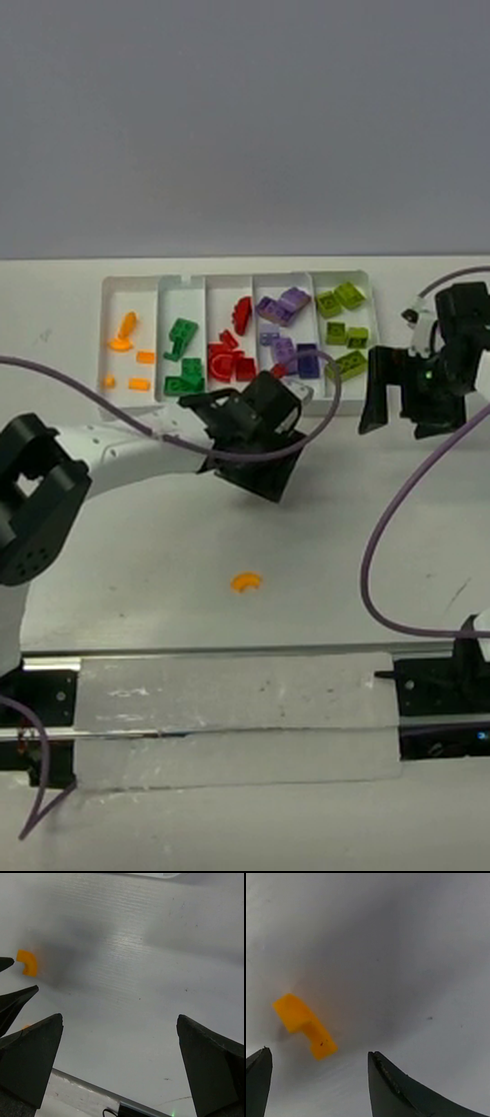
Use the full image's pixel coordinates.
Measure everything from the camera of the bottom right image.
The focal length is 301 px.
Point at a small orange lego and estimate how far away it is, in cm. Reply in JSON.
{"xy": [305, 1025], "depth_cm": 15.6}
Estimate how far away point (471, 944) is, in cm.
15.3
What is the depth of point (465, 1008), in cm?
16.7
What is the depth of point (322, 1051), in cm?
16.6
